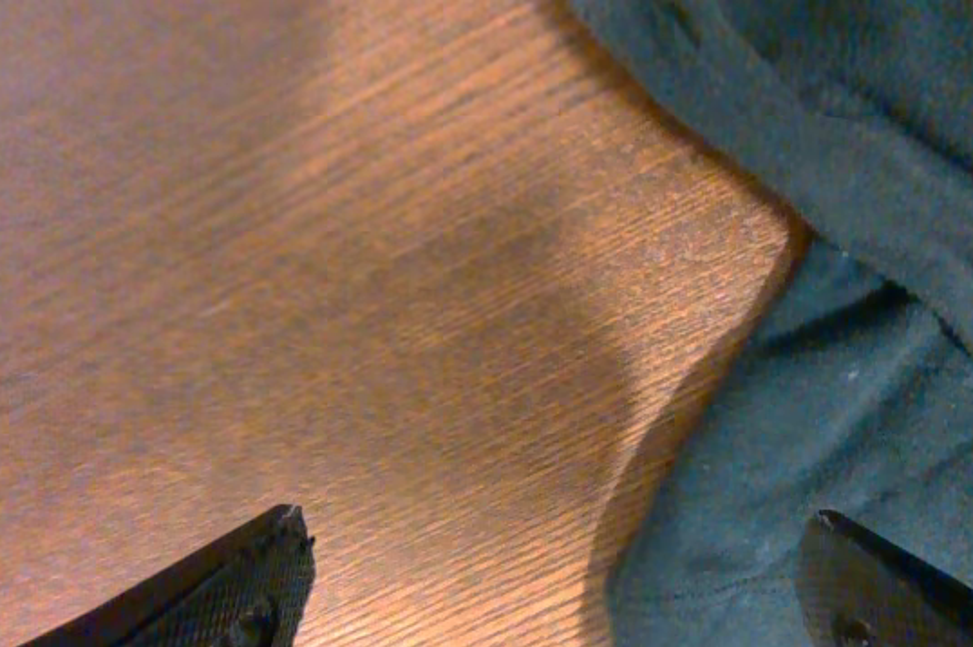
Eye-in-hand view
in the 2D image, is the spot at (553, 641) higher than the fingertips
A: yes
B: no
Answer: B: no
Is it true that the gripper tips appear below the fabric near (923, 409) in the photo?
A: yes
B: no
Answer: A: yes
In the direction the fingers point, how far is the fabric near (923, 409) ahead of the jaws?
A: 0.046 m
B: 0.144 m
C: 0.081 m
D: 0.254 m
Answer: A: 0.046 m
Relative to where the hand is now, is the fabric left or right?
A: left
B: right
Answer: B: right
